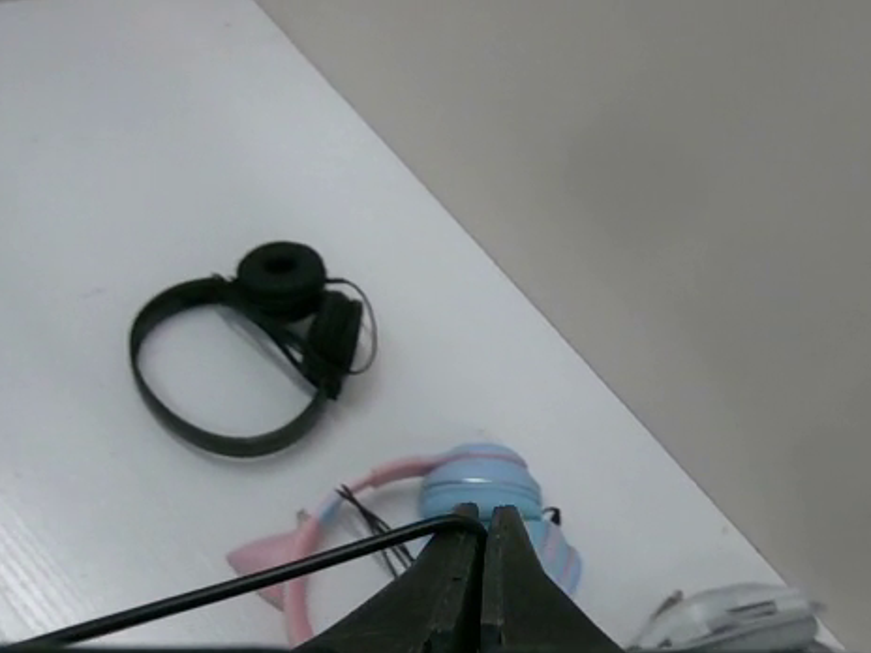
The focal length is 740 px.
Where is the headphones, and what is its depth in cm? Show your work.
Position in the image: (280, 286)
Edges: (146, 404), (363, 305)
Apparent size = sqrt((363 - 146)^2 + (404 - 305)^2) = 239 px
Actual size ≈ 16.4 cm
Distance = focal length * actual size / apparent size = 740 * 16.4 / 239 = 50.8 cm
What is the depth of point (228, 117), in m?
0.671
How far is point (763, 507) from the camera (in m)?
0.637
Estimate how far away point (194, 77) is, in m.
0.678
